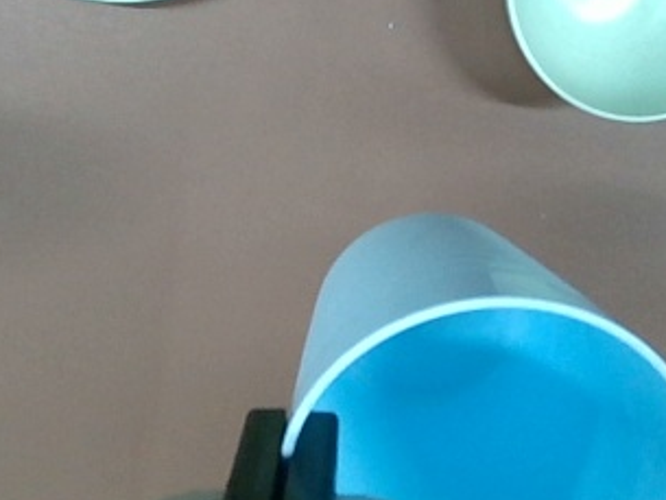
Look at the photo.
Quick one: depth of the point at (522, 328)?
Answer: 0.224 m
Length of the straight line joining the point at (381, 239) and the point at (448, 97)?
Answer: 0.261 m
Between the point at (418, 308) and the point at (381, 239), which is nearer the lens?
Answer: The point at (418, 308)
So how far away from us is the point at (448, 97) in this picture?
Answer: 0.451 m
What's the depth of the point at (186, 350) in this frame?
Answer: 0.480 m
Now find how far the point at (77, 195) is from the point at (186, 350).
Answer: 0.105 m
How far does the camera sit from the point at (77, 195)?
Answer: 0.452 m
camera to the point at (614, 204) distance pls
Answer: 0.474 m
